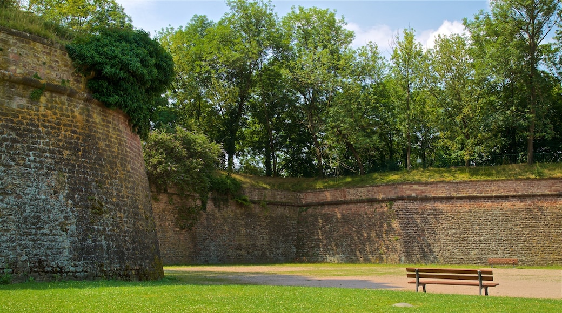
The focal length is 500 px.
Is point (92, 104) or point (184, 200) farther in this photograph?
point (184, 200)

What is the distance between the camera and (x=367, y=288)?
13.0m

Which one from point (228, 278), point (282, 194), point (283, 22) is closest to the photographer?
point (228, 278)

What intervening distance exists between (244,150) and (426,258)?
2109 cm

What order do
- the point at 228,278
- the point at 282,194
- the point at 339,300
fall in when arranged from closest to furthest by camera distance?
the point at 339,300 → the point at 228,278 → the point at 282,194

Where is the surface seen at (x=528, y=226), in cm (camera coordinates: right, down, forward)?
(1304, 369, 2653)

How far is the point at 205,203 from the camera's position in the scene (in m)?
29.7

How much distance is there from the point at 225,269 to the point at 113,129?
11.1 metres

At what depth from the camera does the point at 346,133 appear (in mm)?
35625

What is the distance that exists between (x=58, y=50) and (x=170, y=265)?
15754mm

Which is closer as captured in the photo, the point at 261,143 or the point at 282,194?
the point at 282,194

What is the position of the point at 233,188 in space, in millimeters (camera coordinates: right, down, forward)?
(-2925, 1956, 31125)

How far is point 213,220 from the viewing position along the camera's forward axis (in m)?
30.0

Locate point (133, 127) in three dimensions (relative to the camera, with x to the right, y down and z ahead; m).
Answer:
(-4.64, -0.93, 15.85)

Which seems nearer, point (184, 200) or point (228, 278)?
point (228, 278)

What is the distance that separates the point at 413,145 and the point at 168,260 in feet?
76.5

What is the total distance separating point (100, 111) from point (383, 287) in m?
9.36

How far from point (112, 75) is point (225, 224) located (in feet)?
57.9

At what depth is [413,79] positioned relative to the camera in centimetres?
3538

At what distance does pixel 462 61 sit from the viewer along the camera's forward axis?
34125 mm

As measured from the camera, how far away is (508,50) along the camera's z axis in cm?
3112

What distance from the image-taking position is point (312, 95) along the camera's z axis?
126 feet

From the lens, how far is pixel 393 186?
30.2 meters
